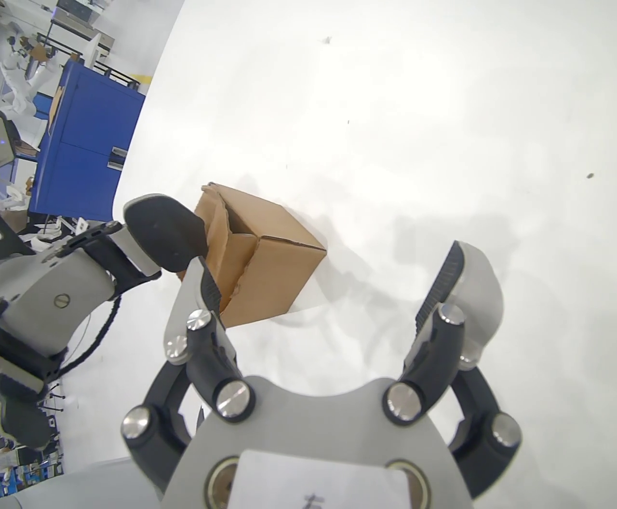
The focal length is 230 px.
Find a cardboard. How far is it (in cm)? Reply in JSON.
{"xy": [262, 257], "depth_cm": 15.8}
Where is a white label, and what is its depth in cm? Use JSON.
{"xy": [266, 481], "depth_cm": 4.3}
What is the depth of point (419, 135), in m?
0.17
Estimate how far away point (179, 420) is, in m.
0.07
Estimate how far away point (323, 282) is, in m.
0.20
